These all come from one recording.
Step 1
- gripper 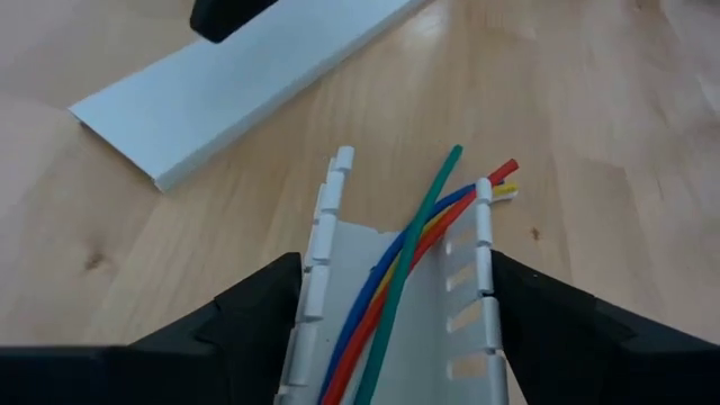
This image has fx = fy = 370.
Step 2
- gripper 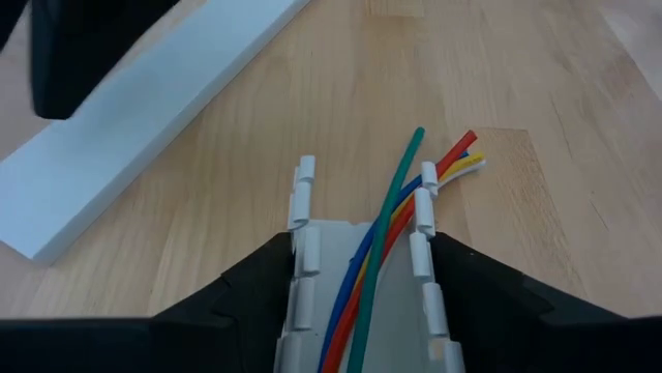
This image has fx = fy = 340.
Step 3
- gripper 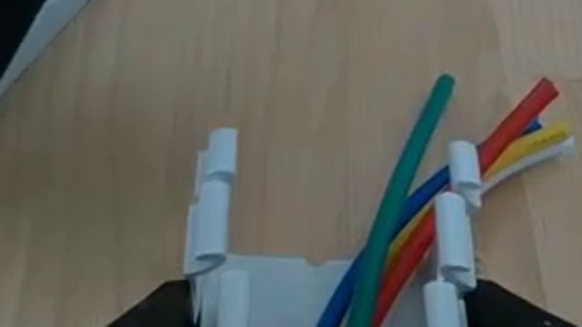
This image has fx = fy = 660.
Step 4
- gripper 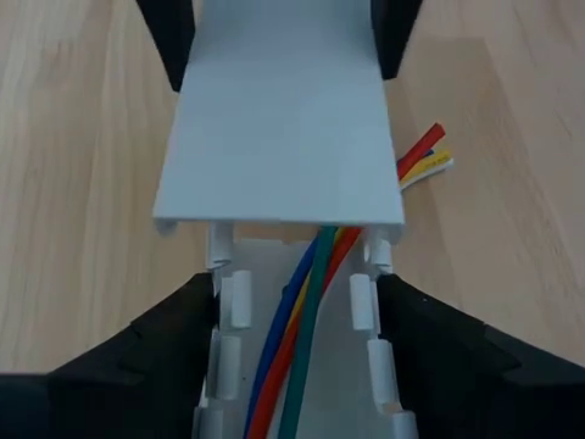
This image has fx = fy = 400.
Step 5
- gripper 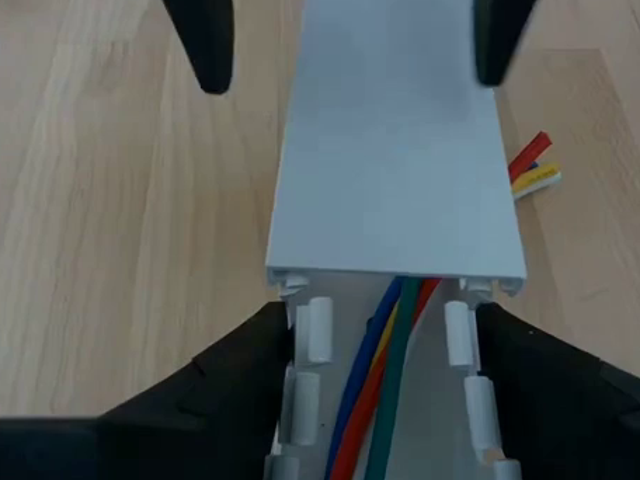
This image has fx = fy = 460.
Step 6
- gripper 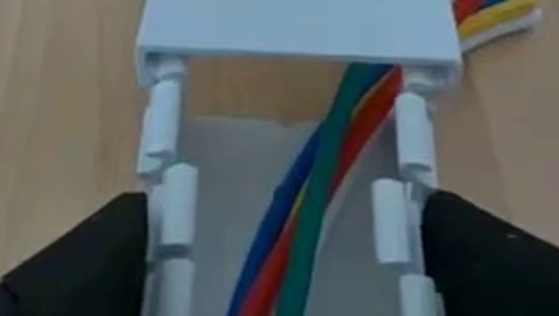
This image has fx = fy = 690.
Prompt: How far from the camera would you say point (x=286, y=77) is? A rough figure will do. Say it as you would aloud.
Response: sixteen centimetres

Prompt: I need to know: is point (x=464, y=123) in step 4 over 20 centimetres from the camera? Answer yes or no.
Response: no

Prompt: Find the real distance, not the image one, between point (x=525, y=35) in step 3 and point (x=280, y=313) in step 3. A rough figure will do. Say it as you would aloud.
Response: ten centimetres

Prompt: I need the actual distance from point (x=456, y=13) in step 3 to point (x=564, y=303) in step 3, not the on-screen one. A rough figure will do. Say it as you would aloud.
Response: eight centimetres

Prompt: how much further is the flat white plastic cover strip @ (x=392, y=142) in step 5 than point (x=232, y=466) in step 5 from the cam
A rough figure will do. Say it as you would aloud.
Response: three centimetres

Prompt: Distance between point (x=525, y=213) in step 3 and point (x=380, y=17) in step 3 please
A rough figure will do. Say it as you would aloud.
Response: six centimetres

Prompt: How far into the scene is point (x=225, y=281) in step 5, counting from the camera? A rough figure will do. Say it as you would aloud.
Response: thirteen centimetres

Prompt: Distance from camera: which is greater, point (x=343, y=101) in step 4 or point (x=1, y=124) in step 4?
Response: point (x=1, y=124) in step 4

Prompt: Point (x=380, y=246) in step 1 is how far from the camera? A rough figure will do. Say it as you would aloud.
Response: fifteen centimetres

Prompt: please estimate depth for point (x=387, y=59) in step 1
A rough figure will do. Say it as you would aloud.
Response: twenty-one centimetres

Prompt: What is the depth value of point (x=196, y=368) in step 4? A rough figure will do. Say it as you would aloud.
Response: eight centimetres

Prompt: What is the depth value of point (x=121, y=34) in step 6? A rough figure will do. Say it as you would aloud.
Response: seventeen centimetres

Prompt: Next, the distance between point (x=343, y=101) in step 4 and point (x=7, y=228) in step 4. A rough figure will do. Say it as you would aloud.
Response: eleven centimetres

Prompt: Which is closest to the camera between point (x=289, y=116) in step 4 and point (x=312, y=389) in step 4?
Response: point (x=289, y=116) in step 4

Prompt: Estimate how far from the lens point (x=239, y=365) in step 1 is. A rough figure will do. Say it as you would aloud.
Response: six centimetres

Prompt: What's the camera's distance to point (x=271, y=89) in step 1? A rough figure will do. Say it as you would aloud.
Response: eighteen centimetres

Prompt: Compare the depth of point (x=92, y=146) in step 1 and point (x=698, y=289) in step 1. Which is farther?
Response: point (x=698, y=289) in step 1

